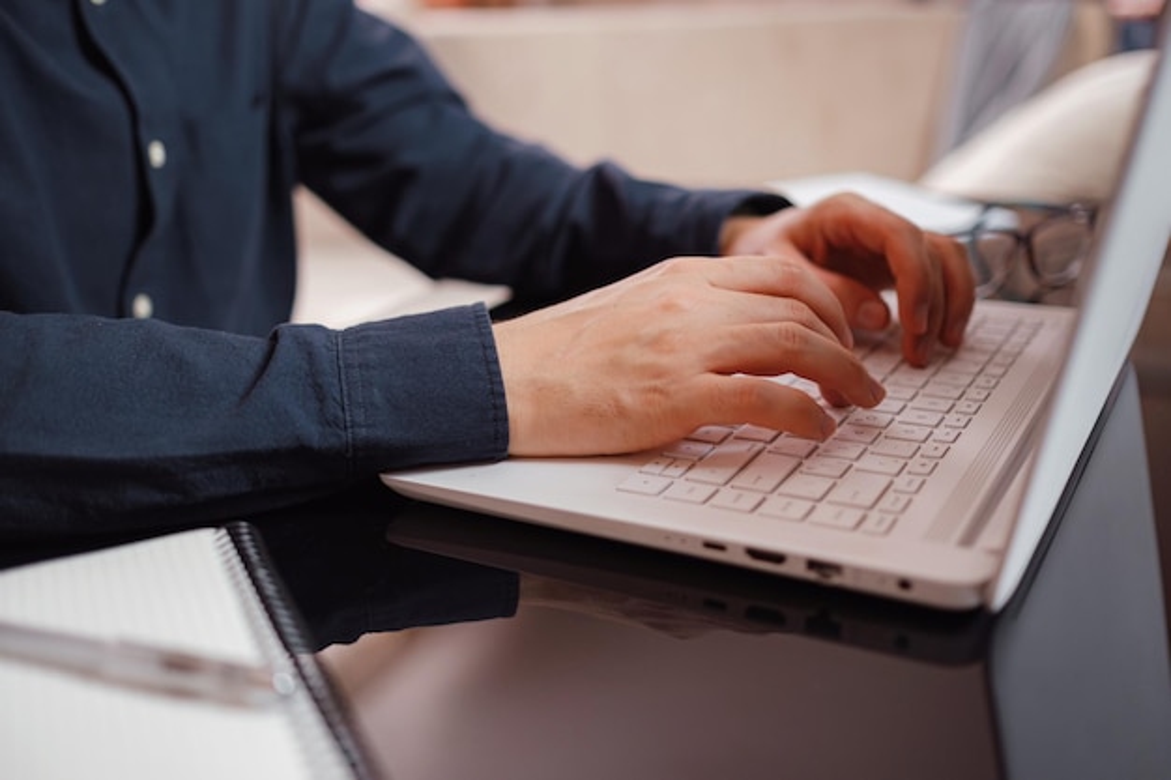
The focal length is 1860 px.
<question>Estimate the true distance between the eyeglasses at 1029,244 and the laptop screen at 1102,317.</question>
<answer>22.7 inches</answer>
